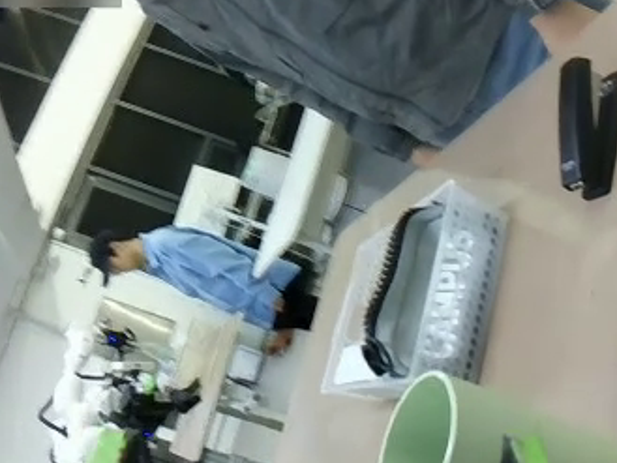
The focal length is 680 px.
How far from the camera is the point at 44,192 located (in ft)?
17.520

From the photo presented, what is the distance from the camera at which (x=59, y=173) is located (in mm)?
5429

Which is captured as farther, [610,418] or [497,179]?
[497,179]

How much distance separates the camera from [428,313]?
2.151 ft

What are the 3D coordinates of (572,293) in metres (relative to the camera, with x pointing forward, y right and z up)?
(0.526, 0.216, -0.050)

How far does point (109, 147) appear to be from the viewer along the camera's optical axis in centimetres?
596.8

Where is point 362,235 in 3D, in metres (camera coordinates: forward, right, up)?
(1.235, 0.099, -0.007)

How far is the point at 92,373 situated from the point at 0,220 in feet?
11.879

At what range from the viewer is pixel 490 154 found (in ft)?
2.614

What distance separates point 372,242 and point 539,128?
302 mm

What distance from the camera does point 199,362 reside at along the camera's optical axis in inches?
104.46

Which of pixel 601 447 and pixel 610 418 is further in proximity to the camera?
pixel 610 418

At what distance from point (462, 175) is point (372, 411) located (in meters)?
0.329

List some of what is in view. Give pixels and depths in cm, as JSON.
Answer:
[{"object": "black stapler", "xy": [591, 128], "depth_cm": 52.4}, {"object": "pale green cup", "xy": [466, 458], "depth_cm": 31.1}, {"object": "basket", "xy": [466, 300], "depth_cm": 64.9}]

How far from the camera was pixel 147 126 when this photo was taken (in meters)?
6.136

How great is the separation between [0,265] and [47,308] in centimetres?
78.7

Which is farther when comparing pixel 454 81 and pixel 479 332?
pixel 454 81

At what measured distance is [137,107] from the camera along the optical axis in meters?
6.147
